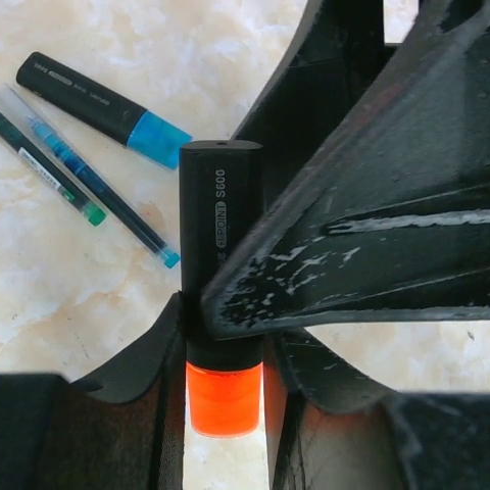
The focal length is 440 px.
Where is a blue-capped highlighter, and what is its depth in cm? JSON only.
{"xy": [91, 102], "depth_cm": 25.6}
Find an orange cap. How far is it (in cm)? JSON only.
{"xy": [224, 390], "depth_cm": 12.7}
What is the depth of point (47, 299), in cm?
23.5
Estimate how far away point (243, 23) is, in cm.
32.5
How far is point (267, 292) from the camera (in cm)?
10.0
